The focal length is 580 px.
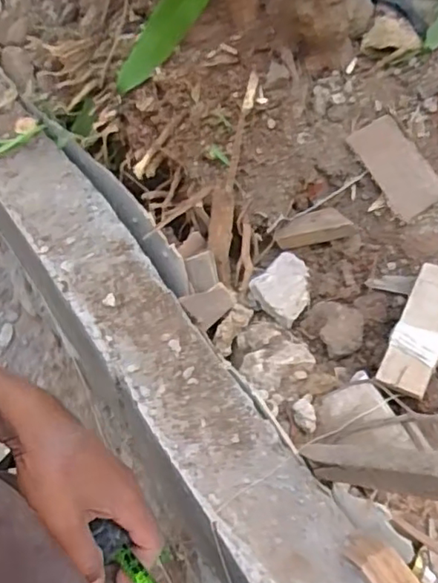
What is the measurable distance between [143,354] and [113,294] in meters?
0.11

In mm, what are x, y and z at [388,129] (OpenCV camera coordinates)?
(237, -221, 827)

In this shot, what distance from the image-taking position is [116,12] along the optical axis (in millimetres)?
905

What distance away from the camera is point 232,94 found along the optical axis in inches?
33.51

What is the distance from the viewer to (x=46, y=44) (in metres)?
1.07

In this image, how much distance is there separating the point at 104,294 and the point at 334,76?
45.4cm

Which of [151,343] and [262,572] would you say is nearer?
[262,572]

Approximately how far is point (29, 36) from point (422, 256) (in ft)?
2.56

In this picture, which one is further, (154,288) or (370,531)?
(154,288)

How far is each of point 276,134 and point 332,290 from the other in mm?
237

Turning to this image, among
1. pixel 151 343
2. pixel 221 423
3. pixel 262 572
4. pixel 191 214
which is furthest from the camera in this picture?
pixel 191 214

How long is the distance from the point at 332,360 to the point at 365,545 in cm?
25.8

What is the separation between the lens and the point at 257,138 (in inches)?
33.55

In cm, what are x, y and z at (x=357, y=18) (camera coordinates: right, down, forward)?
(19.4, -37.6, 84.4)

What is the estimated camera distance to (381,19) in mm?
856

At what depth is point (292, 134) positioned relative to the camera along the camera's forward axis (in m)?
0.85

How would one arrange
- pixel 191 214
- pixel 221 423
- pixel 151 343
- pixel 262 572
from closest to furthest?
pixel 262 572, pixel 221 423, pixel 151 343, pixel 191 214

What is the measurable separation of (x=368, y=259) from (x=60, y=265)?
443 millimetres

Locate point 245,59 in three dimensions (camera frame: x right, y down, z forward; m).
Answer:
(0.038, -0.322, 0.850)

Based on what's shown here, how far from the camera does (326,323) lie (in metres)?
0.78

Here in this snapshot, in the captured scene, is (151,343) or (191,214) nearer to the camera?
(151,343)

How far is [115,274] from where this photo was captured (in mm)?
851

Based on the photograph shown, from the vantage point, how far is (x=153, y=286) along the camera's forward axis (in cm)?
83.3
